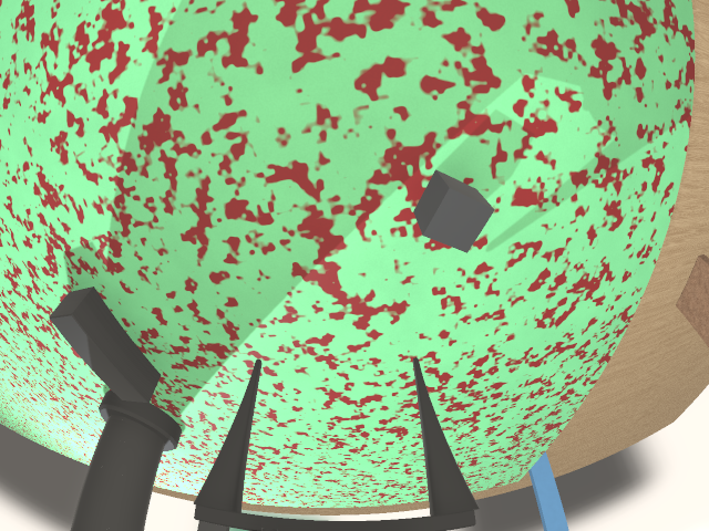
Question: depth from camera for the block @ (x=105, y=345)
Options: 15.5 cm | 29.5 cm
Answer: 15.5 cm

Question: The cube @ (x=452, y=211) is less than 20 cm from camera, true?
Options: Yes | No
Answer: Yes

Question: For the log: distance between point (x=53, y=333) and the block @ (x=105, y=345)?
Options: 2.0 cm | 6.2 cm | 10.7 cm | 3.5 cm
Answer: 10.7 cm

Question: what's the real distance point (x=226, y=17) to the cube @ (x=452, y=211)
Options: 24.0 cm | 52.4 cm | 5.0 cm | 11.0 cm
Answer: 11.0 cm

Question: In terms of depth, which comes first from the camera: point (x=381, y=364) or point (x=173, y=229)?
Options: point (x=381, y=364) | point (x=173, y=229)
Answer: point (x=173, y=229)

